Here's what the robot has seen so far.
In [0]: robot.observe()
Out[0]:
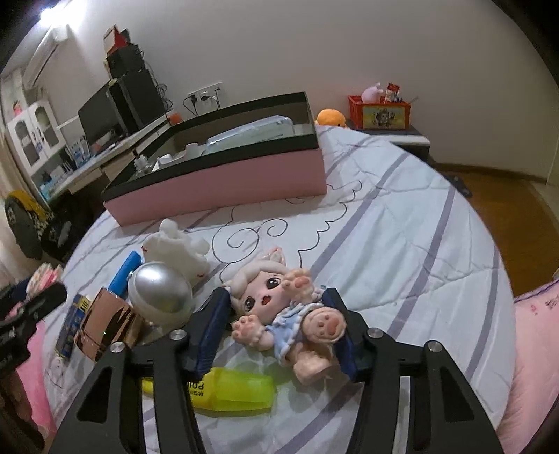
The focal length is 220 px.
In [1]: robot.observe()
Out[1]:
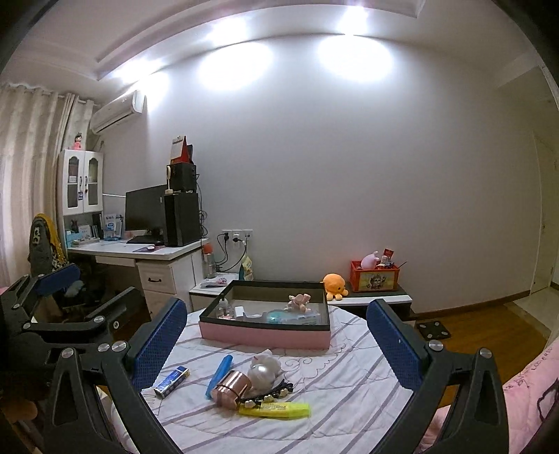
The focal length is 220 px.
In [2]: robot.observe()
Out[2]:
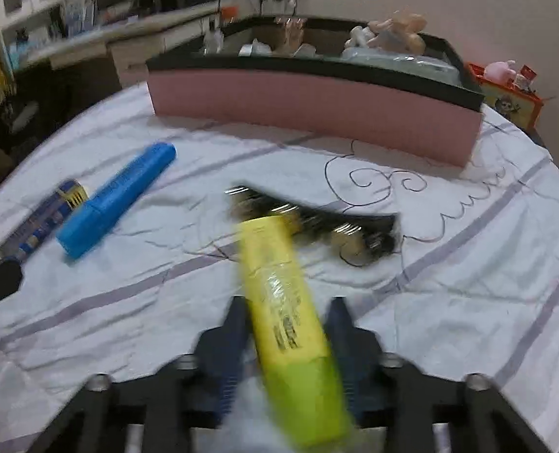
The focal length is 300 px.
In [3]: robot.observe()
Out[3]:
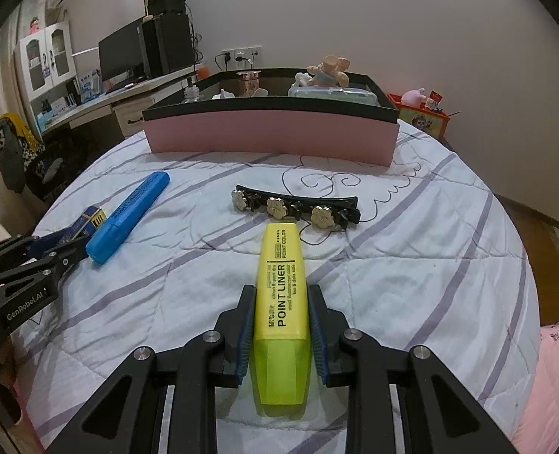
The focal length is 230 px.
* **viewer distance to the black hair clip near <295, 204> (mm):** 151
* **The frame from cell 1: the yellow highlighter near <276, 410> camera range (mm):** 232
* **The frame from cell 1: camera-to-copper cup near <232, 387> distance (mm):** 252
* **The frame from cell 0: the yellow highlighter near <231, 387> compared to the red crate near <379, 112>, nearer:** yellow highlighter
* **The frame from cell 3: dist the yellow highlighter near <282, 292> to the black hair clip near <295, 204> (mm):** 65
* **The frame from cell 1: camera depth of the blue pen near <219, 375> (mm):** 294
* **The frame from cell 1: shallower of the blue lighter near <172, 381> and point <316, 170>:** blue lighter near <172, 381>
